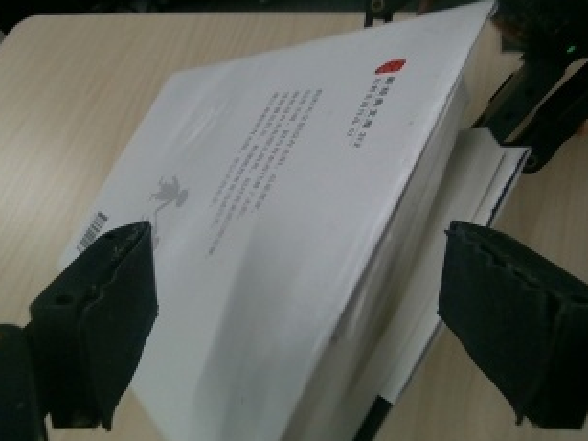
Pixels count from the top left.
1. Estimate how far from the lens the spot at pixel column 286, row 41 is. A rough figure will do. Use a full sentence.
Relative to the camera, the spot at pixel column 286, row 41 sits at a depth of 35 centimetres.
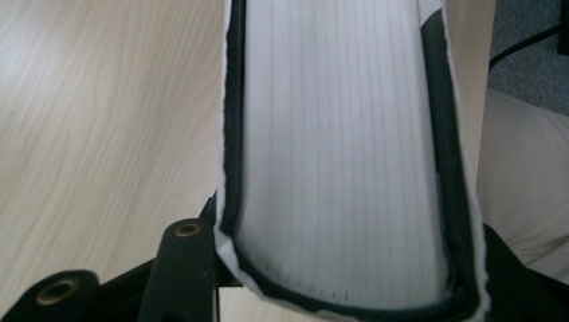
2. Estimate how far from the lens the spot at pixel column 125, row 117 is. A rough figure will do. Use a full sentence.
Relative to the camera, the spot at pixel column 125, row 117 sits at a depth of 28 centimetres.
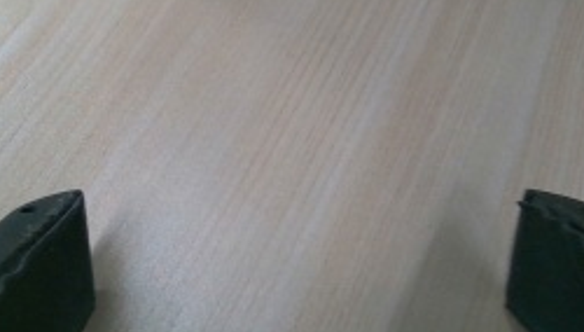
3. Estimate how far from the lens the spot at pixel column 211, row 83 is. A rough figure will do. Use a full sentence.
Relative to the camera, the spot at pixel column 211, row 83 sits at a depth of 12 centimetres.
